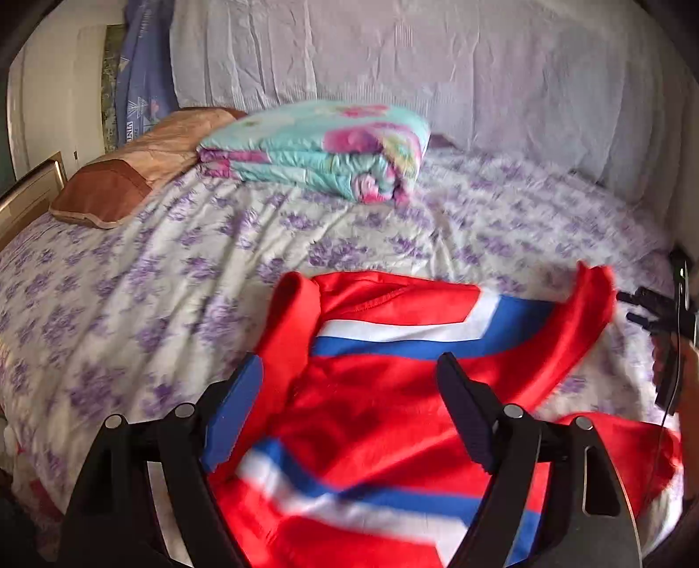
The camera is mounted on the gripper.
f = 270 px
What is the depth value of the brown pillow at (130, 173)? About 14 in.
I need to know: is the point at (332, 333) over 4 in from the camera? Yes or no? Yes.
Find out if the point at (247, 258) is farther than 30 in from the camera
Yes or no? No.
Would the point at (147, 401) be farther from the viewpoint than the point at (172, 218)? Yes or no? No.
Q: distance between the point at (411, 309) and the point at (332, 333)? About 3 in.
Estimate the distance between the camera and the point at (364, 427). About 6 in.
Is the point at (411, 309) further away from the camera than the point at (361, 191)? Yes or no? No.
